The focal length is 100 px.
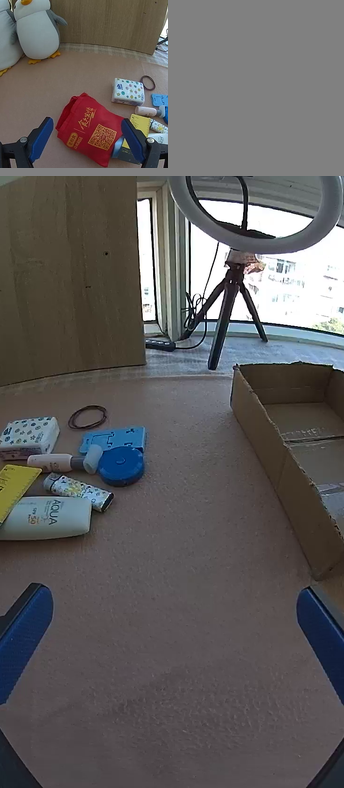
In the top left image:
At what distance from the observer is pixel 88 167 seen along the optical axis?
150 millimetres

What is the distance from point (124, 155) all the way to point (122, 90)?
0.13 m

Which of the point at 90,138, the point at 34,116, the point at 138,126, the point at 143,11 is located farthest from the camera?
the point at 143,11

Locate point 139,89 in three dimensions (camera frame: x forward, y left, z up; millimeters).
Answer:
(213, -126, -12)

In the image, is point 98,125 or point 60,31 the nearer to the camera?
point 98,125

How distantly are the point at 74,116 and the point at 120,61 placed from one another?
8.90 inches

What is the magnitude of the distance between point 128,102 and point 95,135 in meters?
0.11

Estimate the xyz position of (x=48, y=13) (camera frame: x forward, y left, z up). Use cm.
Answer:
(21.6, 9.5, 18.7)

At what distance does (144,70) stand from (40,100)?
30.9 centimetres

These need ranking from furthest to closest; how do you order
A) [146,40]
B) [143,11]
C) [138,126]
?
1. [146,40]
2. [143,11]
3. [138,126]

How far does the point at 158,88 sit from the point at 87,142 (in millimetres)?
249

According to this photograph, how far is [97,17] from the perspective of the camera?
27.9cm

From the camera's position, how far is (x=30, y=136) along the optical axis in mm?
73

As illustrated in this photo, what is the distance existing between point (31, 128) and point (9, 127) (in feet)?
0.23

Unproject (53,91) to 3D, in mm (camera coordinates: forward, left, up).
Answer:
(243, 73, -17)

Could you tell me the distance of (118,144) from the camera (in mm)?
150

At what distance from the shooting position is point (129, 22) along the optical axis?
0.27 metres

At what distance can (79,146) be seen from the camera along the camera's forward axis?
0.480ft

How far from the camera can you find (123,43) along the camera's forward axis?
33.1cm

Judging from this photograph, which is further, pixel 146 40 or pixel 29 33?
pixel 146 40

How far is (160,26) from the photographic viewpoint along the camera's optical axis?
0.25 m

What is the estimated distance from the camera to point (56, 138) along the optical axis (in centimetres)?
18.2
